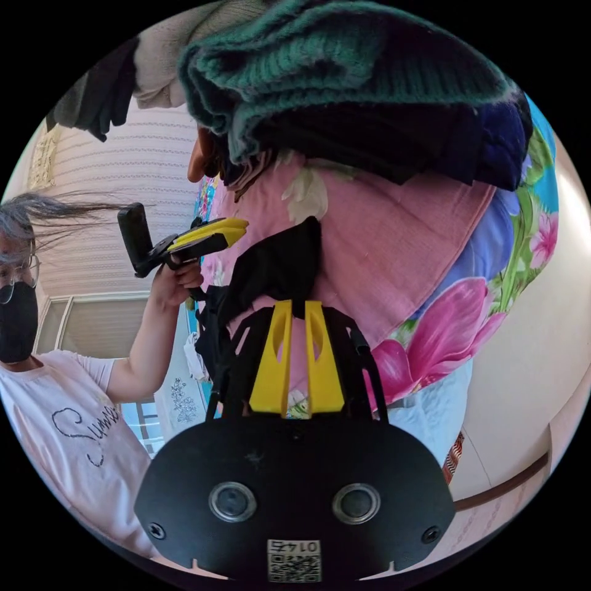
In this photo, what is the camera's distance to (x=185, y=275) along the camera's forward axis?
0.231 m

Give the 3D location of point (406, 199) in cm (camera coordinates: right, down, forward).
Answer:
(7.8, -7.2, 9.4)

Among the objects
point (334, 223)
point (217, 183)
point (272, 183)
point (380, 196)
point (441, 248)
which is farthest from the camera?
point (217, 183)

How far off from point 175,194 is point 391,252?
188.1 centimetres

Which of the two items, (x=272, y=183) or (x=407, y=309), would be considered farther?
(x=272, y=183)

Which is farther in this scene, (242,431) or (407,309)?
(407,309)

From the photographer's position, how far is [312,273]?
166 millimetres

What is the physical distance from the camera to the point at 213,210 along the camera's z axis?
1.827ft

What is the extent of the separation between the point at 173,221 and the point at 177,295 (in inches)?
67.82

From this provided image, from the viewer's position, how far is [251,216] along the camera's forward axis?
0.950ft

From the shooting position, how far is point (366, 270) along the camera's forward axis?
13.3 centimetres

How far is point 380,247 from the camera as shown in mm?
119

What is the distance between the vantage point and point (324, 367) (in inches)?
2.86

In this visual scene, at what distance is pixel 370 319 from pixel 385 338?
0.074ft

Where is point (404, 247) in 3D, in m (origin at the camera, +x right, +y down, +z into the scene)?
(0.076, -0.038, 0.104)

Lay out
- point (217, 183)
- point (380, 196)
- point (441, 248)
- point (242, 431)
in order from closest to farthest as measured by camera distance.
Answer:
point (242, 431)
point (441, 248)
point (380, 196)
point (217, 183)

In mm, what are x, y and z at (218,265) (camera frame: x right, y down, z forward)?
(-241, -115, 505)

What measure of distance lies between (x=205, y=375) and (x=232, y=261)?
79.2 centimetres

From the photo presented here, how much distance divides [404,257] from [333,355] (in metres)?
0.087

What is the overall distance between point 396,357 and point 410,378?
0.082 ft

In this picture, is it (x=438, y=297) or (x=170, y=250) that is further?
(x=170, y=250)

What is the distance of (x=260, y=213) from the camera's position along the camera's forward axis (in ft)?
0.859

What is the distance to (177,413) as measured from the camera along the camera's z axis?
41.13 inches
